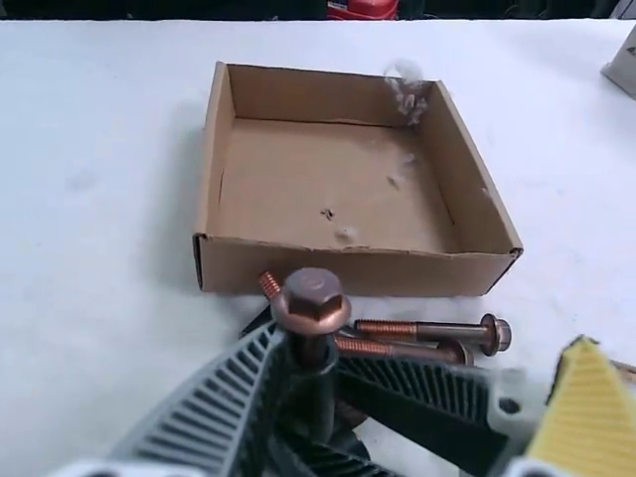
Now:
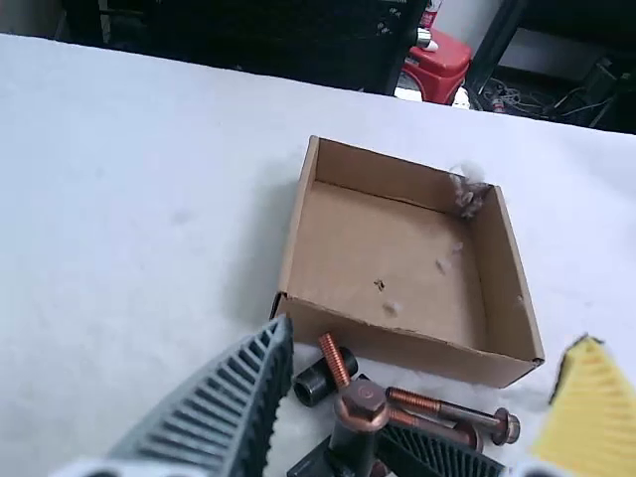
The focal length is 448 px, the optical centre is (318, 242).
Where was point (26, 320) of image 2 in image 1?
out of view
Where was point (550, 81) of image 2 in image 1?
out of view
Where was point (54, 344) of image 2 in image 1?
out of view
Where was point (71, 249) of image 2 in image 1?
out of view
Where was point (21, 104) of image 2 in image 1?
out of view
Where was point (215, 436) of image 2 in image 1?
on the gripper
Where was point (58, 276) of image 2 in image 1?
out of view
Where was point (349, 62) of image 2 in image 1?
out of view
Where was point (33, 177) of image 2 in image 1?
out of view
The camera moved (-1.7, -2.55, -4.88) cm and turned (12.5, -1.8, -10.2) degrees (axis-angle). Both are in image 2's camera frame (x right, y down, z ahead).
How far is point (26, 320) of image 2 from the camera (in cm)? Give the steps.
Same point in image 1: out of view, so can't triangulate
Depth by eye ≈ 24.6 cm
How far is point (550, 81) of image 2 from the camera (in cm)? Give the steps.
Same point in image 1: out of view, so can't triangulate
Depth by eye ≈ 208.6 cm
